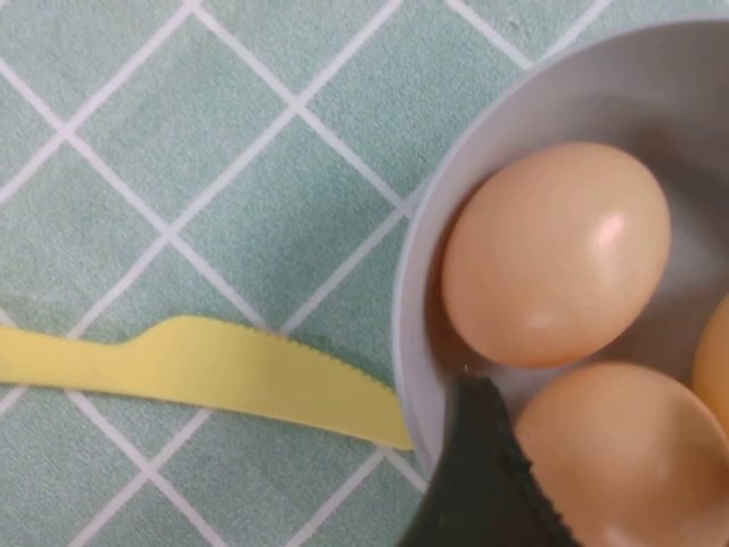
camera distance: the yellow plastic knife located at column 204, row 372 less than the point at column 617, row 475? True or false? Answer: False
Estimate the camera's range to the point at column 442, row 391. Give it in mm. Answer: About 152 mm.
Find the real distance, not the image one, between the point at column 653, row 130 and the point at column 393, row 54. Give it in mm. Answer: It's about 70 mm.
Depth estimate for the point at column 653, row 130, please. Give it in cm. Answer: The camera is 16.1 cm from the point at column 653, row 130.
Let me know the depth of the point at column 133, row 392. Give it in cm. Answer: The point at column 133, row 392 sits about 18.2 cm away.
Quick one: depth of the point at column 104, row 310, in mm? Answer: Estimated at 192 mm.
